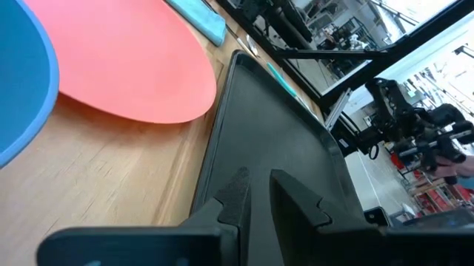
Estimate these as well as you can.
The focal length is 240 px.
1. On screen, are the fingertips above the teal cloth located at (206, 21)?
No.
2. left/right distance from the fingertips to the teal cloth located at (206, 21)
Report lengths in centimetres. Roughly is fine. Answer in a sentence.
Laterally, the teal cloth located at (206, 21) lies away from the gripper tips by 7 centimetres left.
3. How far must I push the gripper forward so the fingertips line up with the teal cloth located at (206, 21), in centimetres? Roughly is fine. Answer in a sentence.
The teal cloth located at (206, 21) lies ahead of the gripper tips, along the gripper axis, by 41 centimetres.
